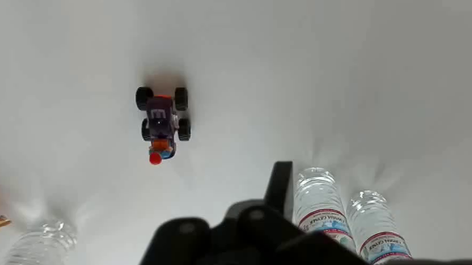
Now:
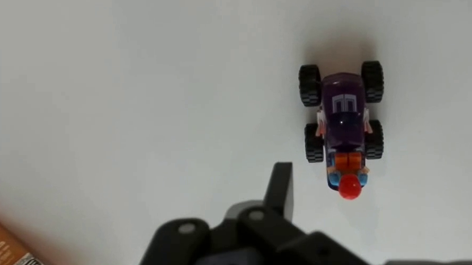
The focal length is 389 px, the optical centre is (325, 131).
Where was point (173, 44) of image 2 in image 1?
[58, 66]
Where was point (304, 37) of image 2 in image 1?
[142, 69]
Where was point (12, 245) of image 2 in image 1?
out of view
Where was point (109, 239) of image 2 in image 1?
[16, 179]
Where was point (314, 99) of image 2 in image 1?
[144, 106]
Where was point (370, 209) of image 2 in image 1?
[189, 167]
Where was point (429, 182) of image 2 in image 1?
[224, 154]
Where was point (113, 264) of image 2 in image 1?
[18, 194]
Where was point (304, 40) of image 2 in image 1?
[142, 71]
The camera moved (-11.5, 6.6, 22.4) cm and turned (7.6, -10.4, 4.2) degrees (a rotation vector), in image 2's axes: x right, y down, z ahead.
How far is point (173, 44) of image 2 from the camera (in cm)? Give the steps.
In image 1: (58, 66)
Lens distortion: small
Corrected for the turn = (58, 66) rotated by (-7.6, 10.4, -4.2) degrees = (151, 137)
Disparity in y = 137 − 44 = 93 px
Pixels from centre = 137 − 131 = 6 px
Depth = (focal length × move down − pixels from centre × move ahead) / disparity = (389 × 6.6 − 6 × 22.4) / 93 = (2567.4 − 134.4) / 93 = 2433 / 93 = 26.2 cm
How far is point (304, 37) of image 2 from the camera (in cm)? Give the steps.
In image 1: (142, 69)
Lens distortion: small
Corrected for the turn = (142, 69) rotated by (-7.6, 10.4, -4.2) degrees = (222, 134)
Disparity in y = 134 − 37 = 97 px
Pixels from centre = 134 − 131 = 3 px
Depth = (focal length × move down − pixels from centre × move ahead) / disparity = (389 × 6.6 − 3 × 22.4) / 97 = (2567.4 − 67.2) / 97 = 2500.2 / 97 = 25.8 cm
